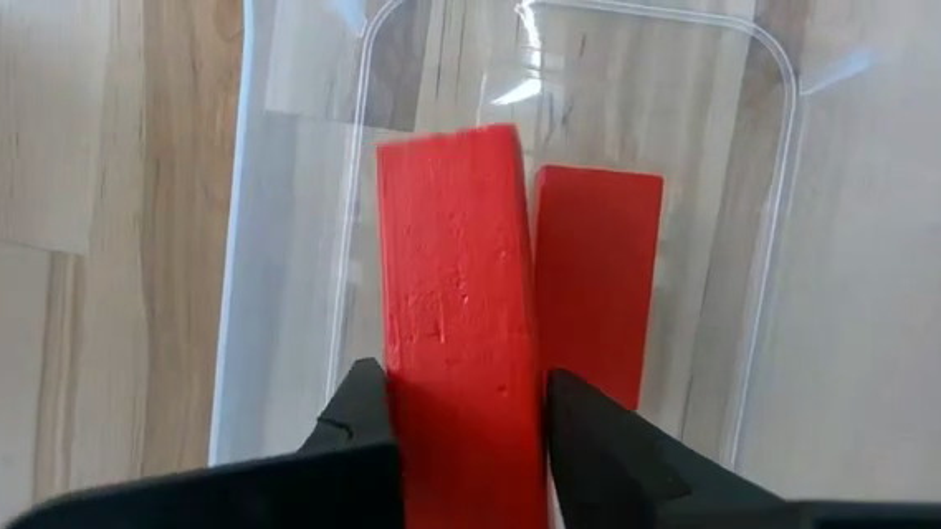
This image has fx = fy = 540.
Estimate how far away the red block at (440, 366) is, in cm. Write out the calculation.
Actual span ≈ 2.5 cm
Opposite edges: (388, 371), (536, 359)
Apparent span = √((536 − 388)² + (371 − 359)²) = 148 px
Distance = focal length × actual span / apparent span = 540 × 2.5 / 148 = 9.1 cm
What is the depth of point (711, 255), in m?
0.151
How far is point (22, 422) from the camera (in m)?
0.155
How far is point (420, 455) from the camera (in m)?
0.088
